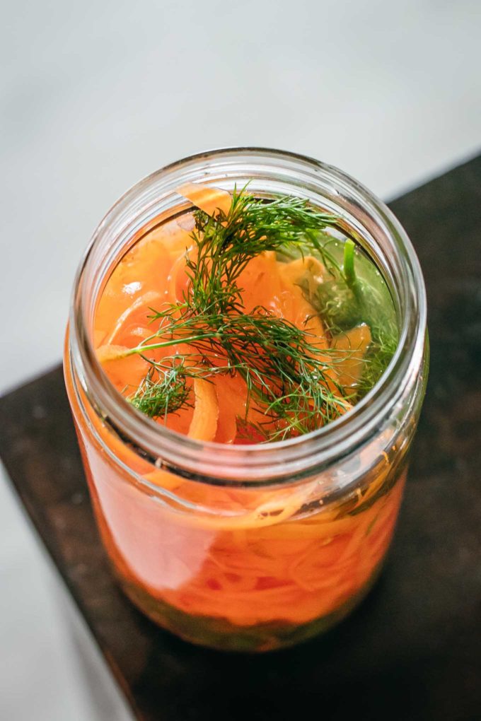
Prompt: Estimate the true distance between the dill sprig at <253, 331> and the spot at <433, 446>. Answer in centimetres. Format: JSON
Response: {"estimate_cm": 11}

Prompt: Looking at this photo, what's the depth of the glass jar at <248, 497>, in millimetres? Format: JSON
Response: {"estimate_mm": 324}

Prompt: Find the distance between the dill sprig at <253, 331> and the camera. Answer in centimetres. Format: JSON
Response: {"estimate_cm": 35}

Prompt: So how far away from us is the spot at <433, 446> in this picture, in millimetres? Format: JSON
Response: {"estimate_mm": 432}

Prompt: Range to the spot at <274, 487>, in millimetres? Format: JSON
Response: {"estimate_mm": 319}

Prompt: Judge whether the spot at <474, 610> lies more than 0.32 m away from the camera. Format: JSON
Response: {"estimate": true}

